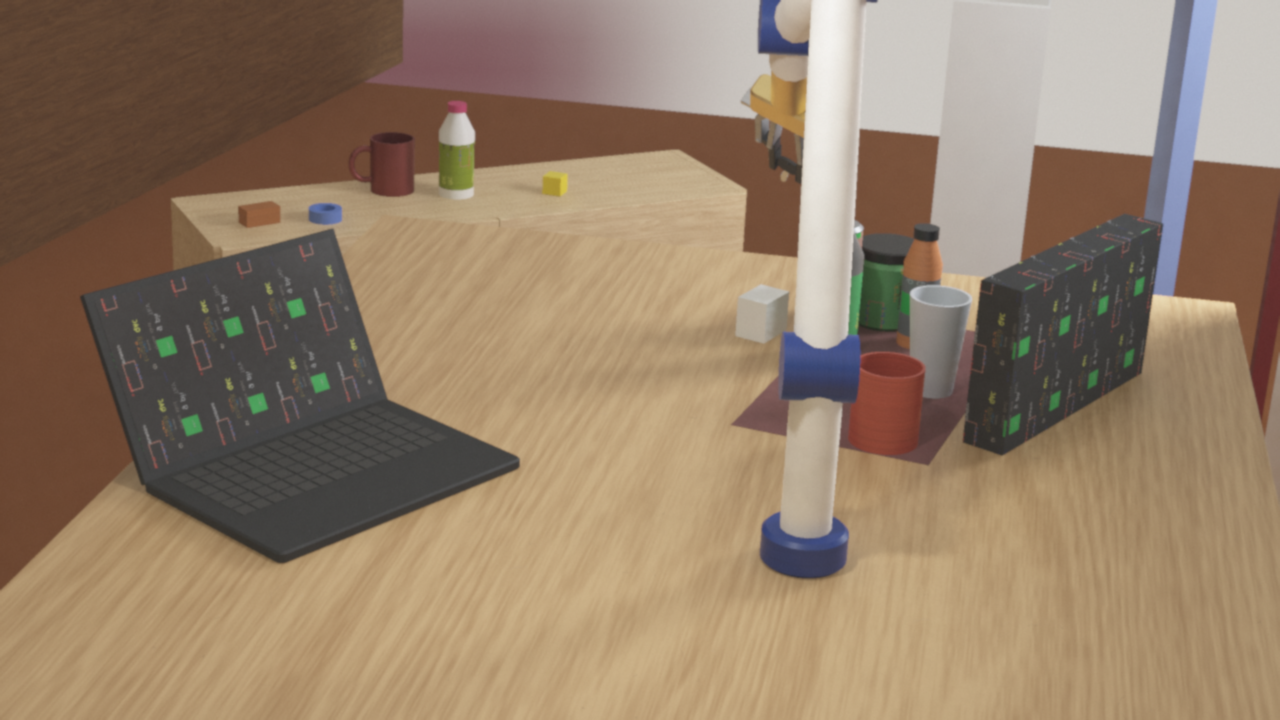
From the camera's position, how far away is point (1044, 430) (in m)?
2.24

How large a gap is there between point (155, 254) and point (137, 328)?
11.389ft

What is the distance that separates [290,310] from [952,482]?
0.71 metres

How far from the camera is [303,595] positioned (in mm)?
1831

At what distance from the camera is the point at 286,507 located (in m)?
1.96

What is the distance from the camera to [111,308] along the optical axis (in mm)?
2007

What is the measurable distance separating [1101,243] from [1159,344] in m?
0.29

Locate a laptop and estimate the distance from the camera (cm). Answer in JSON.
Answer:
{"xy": [271, 401], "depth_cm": 211.6}

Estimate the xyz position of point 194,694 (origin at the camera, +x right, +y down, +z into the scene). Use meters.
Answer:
(-0.360, 0.270, 1.670)

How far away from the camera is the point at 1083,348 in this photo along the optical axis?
2.27 meters

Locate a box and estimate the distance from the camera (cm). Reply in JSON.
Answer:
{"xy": [1060, 331], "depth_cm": 220.7}

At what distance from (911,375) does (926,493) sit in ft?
0.53

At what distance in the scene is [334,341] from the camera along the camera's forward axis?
85.93 inches

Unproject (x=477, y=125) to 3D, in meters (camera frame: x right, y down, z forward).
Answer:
(-0.526, -0.759, 6.685)

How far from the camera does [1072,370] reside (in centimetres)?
225.9

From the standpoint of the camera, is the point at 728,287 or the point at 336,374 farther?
the point at 728,287

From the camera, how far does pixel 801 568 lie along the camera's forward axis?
6.219 feet

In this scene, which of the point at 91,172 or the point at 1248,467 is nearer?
the point at 1248,467

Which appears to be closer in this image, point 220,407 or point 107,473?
point 220,407
